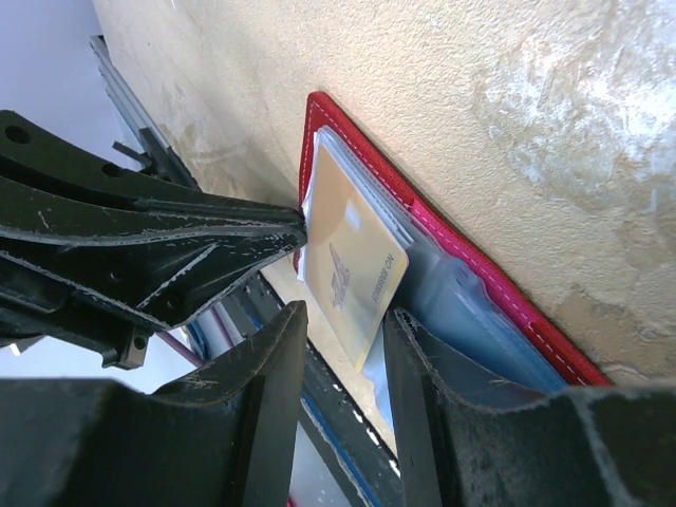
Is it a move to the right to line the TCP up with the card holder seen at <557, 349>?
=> yes
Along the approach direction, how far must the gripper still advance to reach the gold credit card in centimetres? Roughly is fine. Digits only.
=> 1
